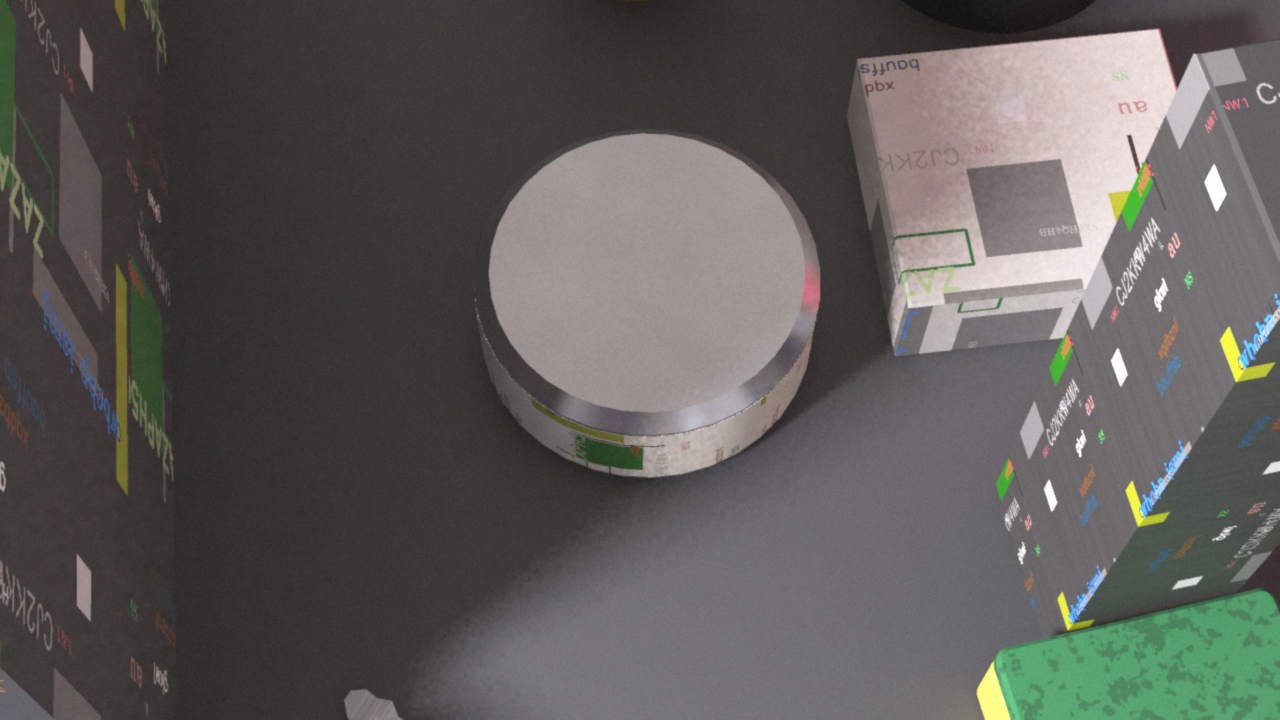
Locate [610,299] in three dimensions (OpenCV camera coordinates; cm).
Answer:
(-0.7, -1.5, 45.7)

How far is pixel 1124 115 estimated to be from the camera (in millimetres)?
488

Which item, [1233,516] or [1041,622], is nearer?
[1233,516]

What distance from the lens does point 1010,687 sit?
0.422 m

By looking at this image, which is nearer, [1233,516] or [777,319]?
[1233,516]

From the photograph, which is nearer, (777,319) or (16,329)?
(16,329)

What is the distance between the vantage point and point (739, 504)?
0.472 meters

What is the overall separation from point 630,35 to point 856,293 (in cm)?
10.1

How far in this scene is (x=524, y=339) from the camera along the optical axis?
1.484 feet

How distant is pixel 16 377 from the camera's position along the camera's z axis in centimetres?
34.1

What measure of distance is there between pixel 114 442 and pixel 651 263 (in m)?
0.133

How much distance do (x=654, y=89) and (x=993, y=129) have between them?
0.316 feet

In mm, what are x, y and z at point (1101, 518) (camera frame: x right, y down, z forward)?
(96, 33, 394)

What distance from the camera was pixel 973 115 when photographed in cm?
48.8

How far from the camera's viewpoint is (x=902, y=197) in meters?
0.477

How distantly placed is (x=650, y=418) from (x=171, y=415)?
126 millimetres

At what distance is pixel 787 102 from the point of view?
52.3 cm
